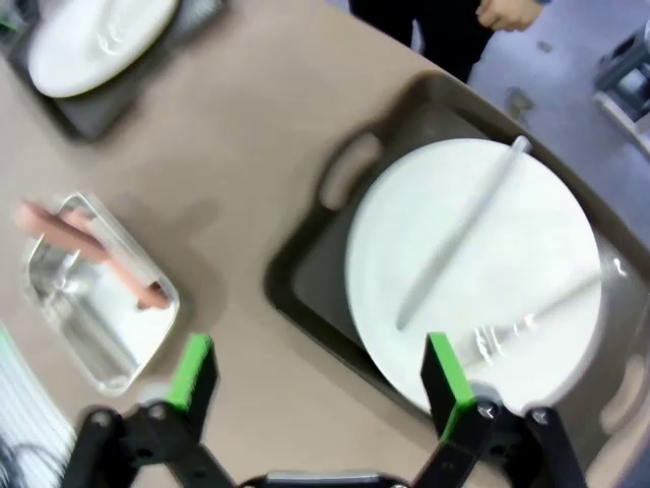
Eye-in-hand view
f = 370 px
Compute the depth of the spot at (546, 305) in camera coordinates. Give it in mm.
321 mm

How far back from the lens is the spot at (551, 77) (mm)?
1241 mm

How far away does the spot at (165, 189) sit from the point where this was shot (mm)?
361 mm

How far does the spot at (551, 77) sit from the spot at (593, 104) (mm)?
227 mm

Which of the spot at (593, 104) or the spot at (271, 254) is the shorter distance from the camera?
the spot at (271, 254)

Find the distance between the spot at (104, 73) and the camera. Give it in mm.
365 mm

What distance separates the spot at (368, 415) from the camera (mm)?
317 mm

